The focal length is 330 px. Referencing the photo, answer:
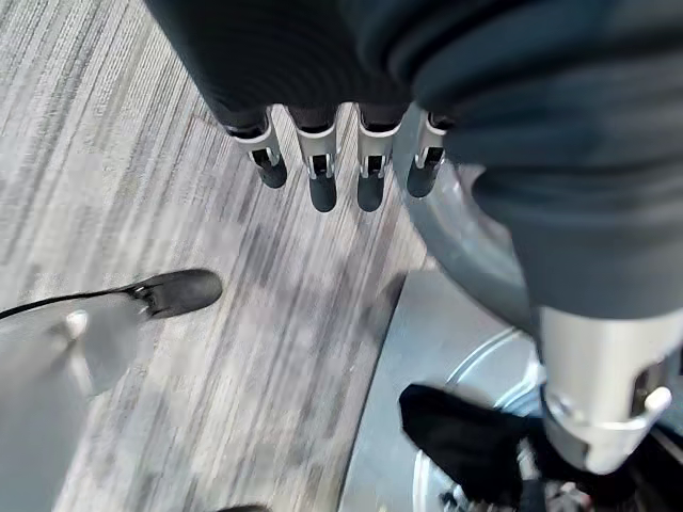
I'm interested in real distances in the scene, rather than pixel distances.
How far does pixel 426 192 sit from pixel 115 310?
0.38m

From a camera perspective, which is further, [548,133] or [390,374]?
[390,374]

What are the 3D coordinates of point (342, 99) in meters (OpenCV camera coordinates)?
(-0.002, -0.039, 0.074)

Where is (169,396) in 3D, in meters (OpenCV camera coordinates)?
(-0.283, 0.190, 0.524)

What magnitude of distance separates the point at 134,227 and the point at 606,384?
0.56m

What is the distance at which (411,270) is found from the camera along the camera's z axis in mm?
692

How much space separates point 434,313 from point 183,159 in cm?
48.0

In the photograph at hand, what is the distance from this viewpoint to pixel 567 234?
0.08 m

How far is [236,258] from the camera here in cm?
55.1

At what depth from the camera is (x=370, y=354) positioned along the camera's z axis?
674mm

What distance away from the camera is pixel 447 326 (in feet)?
1.80

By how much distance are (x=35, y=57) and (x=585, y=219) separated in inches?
25.41

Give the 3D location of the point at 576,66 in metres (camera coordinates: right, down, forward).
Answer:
(0.032, -0.029, 0.046)

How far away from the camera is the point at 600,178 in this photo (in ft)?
0.20

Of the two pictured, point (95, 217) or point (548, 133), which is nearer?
point (548, 133)

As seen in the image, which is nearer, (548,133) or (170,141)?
(548,133)

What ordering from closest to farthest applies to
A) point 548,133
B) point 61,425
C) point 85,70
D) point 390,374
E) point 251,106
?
point 548,133 < point 251,106 < point 61,425 < point 85,70 < point 390,374

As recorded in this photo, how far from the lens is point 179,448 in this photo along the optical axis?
53.5 cm

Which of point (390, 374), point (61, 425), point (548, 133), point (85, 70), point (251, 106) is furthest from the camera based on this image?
point (390, 374)

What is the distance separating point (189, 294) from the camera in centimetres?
51.3

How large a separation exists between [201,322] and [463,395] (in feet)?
1.37

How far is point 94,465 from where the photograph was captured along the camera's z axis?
0.49 m

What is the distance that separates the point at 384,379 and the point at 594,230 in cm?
59.4
